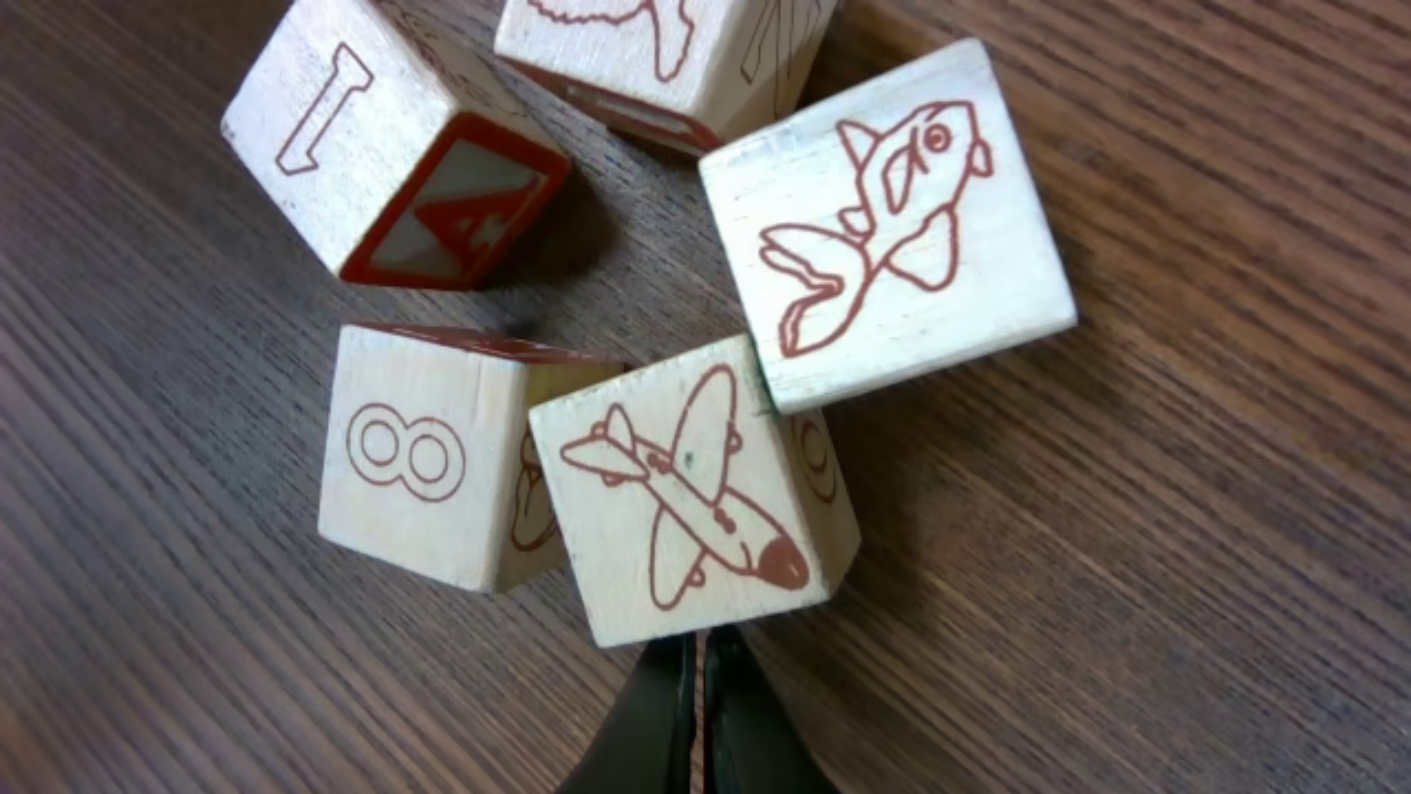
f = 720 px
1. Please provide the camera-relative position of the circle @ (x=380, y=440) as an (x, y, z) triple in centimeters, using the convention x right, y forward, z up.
(-4.1, 9.2, -0.6)
